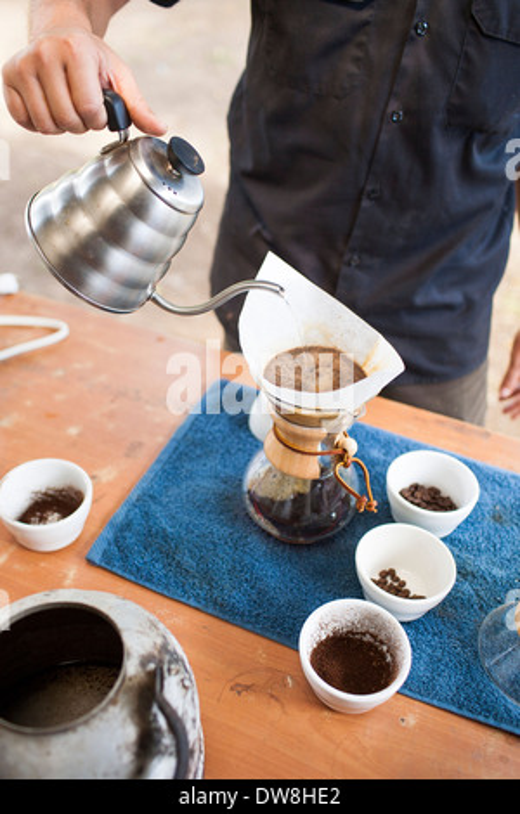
How wide is the glass carafe @ [302, 478] where the fingers would close on it?
1. 5.5 cm
2. 10.2 cm
Answer: 2. 10.2 cm
Which sits further from the lens, the stainless steel gooseneck kettle @ [123, 220] or the glass carafe @ [302, 478]?
1. the stainless steel gooseneck kettle
2. the glass carafe
Answer: 2. the glass carafe
How much jaw opening does the white ceramic bowl @ [359, 624] require?
1. 9.0 cm
2. 12.9 cm
Answer: 1. 9.0 cm
the white paper filter @ [311, 328] vs the white ceramic bowl @ [359, 624], which is further away
1. the white paper filter
2. the white ceramic bowl
Answer: 1. the white paper filter
